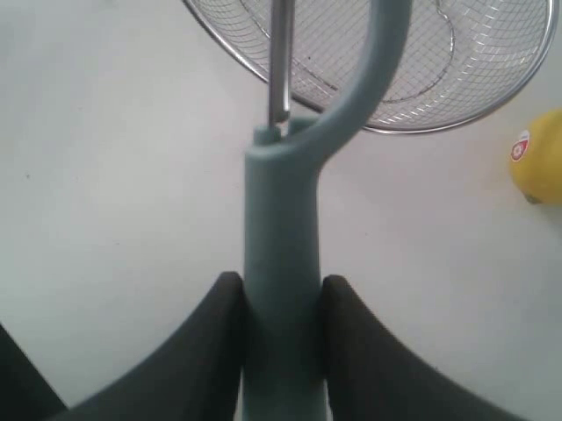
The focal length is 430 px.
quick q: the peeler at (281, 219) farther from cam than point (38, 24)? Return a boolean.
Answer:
false
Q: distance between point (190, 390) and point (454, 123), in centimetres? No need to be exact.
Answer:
approx. 24 cm
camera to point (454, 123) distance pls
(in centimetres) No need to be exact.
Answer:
approx. 27 cm
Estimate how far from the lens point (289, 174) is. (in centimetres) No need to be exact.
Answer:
approx. 9 cm
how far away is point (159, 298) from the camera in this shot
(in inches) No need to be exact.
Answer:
approx. 13 in
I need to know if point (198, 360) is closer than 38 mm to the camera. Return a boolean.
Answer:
false
